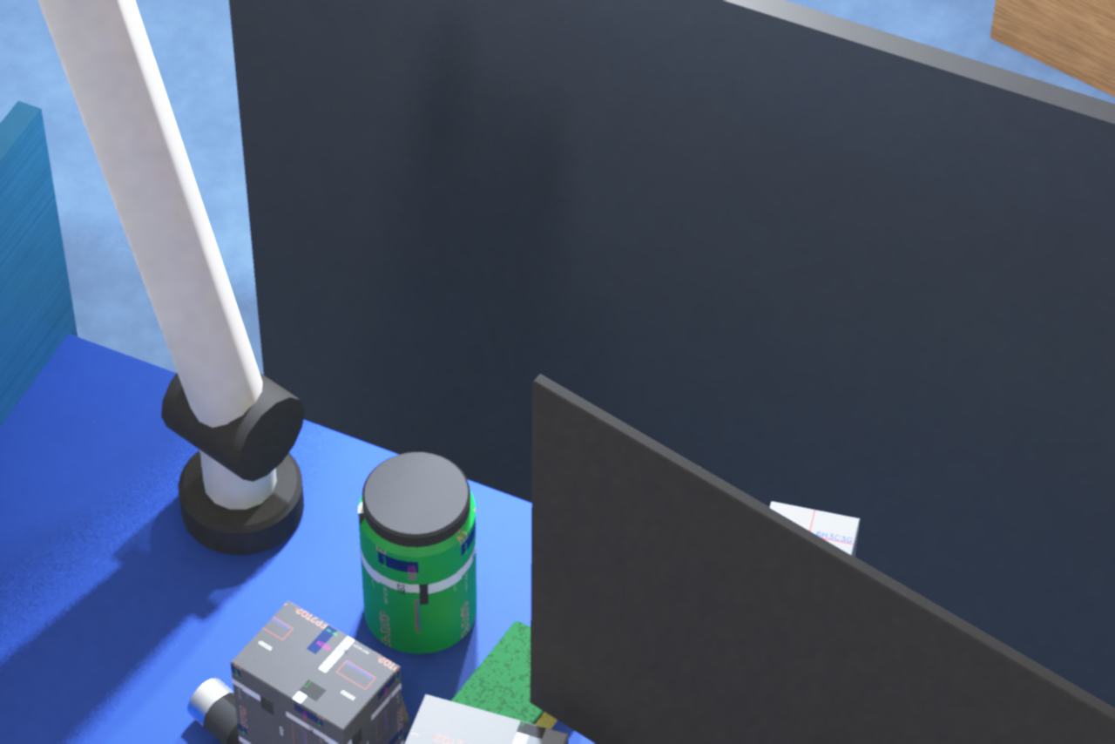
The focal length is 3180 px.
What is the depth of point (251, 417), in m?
2.304
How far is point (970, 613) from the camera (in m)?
2.850
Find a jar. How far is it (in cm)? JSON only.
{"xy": [418, 552], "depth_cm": 225.4}
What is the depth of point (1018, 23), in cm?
371.8
